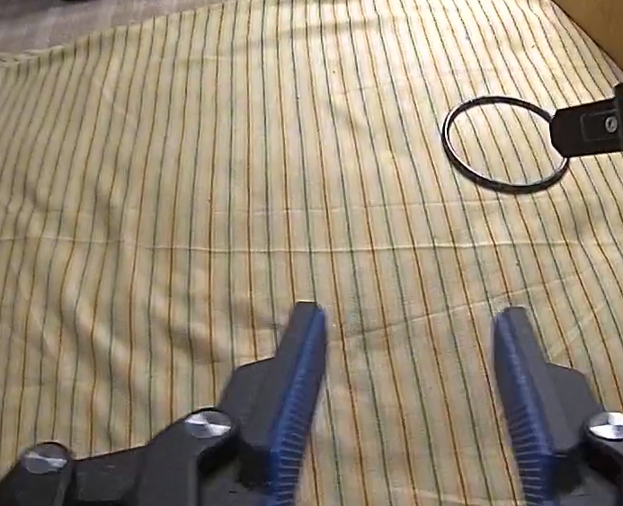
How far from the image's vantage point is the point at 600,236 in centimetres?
24.6

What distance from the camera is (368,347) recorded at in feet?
0.753

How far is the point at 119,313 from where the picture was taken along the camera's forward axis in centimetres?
23.9

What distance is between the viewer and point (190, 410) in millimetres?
218

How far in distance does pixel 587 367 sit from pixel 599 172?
0.371ft

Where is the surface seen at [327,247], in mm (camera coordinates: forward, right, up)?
(254, 7, 3)

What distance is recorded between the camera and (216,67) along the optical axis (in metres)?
0.317

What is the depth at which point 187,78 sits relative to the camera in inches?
12.32

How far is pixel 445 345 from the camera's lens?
226mm

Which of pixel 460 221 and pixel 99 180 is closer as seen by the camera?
pixel 460 221

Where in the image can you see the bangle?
[503,144]

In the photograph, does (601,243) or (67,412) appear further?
(601,243)

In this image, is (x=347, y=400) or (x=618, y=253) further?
(x=618, y=253)

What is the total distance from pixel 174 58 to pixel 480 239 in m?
0.212

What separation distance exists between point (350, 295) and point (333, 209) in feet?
0.150

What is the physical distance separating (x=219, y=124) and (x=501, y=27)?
196 mm

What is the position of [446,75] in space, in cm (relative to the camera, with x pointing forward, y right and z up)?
(30.8, 7.8, 10.4)

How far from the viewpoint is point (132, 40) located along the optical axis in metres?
0.332
